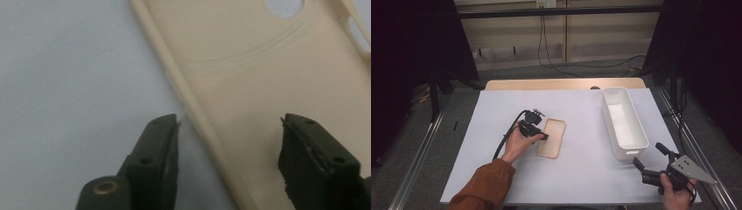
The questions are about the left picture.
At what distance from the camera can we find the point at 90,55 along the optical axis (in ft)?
0.388

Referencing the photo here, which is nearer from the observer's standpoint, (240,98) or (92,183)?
(92,183)

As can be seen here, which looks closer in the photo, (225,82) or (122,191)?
(122,191)

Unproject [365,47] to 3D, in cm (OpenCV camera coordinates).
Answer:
(7.9, -2.5, 12.4)

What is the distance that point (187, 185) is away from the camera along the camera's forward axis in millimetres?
108

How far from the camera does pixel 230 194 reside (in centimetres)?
10.7

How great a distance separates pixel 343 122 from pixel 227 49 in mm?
57

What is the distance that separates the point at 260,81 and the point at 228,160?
0.118 ft

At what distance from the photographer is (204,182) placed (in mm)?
108

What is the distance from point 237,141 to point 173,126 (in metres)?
0.034

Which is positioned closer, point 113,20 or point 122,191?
point 122,191

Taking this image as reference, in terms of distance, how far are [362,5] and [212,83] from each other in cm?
8.0

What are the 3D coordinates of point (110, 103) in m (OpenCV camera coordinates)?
(-0.029, 0.000, 0.114)

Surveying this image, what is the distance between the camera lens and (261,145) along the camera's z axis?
0.368ft

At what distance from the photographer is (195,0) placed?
12.6cm

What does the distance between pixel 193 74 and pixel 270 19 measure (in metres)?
0.042

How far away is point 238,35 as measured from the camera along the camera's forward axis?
0.405 feet

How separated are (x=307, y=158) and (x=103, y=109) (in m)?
0.075

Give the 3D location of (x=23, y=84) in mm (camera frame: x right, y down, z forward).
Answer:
(-61, -7, 114)

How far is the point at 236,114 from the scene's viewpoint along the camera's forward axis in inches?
4.53

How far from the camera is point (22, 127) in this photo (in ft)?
0.361
